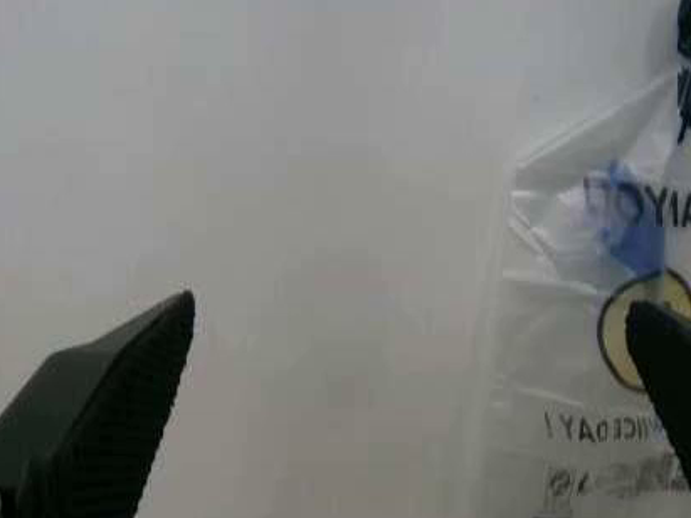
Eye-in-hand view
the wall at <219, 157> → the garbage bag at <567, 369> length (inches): 12.5
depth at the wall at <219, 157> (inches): 17.9
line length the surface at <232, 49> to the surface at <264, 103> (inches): 1.5
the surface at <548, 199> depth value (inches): 17.8
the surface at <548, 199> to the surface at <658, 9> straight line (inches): 5.7
